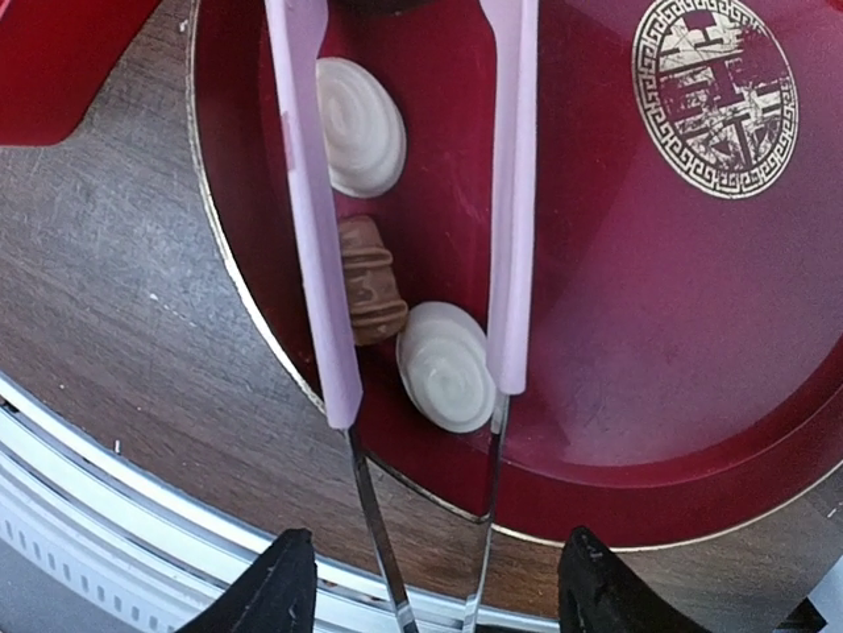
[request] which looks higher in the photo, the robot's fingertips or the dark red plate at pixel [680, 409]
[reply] the dark red plate at pixel [680, 409]
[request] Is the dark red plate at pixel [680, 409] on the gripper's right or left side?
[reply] right
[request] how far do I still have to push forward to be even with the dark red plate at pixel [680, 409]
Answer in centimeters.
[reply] 5.1 cm
